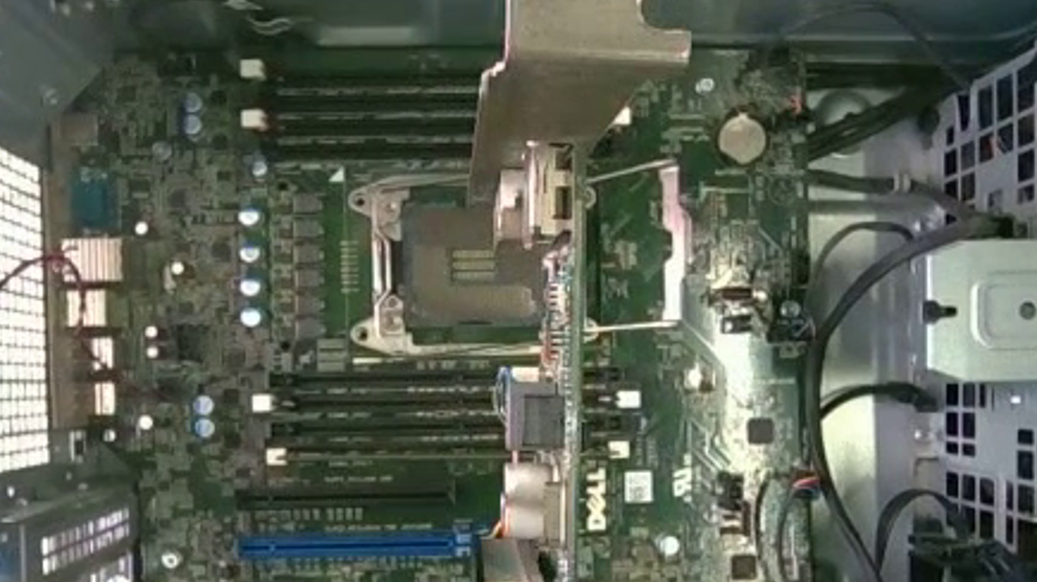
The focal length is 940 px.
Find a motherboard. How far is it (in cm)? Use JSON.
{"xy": [325, 342], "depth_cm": 39.2}
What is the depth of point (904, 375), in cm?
41.5
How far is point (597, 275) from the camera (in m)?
0.394
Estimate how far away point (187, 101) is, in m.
0.382
